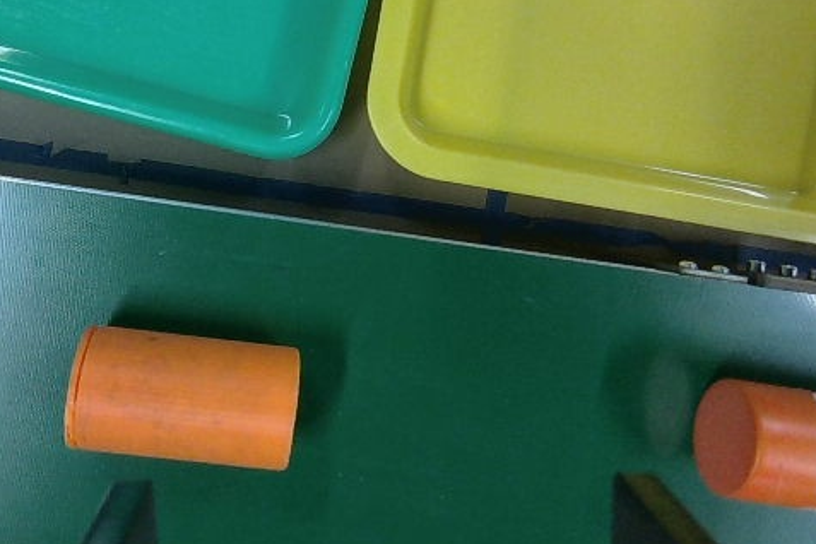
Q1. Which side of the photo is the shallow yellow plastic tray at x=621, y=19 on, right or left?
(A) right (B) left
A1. (A) right

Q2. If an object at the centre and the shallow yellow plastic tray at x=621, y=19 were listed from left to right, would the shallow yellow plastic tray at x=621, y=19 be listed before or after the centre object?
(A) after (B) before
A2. (A) after

